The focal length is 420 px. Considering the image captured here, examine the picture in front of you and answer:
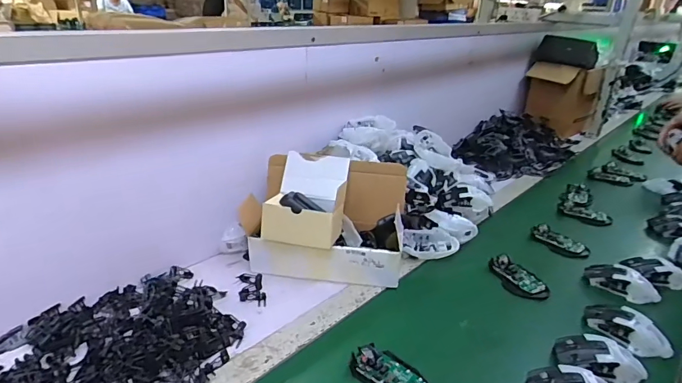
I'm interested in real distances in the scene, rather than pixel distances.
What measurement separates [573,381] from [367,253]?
33.4 centimetres

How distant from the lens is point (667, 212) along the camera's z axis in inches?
40.35

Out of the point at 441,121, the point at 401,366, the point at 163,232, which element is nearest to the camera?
the point at 401,366

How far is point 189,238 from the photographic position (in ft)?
2.45

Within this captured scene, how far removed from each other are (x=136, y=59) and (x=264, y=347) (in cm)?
46.3

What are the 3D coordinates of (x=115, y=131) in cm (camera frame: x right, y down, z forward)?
(-34.5, -9.2, 64.7)

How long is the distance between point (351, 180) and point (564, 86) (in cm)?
143.8

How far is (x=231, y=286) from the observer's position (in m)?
0.71

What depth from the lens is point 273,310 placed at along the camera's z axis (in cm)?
66.7

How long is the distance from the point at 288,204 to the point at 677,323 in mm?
655

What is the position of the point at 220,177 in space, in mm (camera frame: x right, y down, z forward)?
(-218, -26, 766)

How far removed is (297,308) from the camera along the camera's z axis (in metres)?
0.67

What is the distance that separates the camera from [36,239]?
605 mm

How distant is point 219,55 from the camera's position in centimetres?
70.6

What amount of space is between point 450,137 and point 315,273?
100.4cm

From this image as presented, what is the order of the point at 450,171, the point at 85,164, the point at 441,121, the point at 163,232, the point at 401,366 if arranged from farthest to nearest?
1. the point at 441,121
2. the point at 450,171
3. the point at 163,232
4. the point at 85,164
5. the point at 401,366

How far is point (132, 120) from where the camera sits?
659 mm

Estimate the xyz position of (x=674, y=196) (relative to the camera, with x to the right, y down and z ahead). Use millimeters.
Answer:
(920, 13, 1165)

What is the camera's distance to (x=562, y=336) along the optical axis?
2.104 ft

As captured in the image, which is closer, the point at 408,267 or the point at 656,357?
the point at 656,357

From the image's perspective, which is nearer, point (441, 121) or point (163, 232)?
point (163, 232)

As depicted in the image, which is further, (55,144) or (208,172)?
(208,172)

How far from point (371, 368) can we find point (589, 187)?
98.1cm
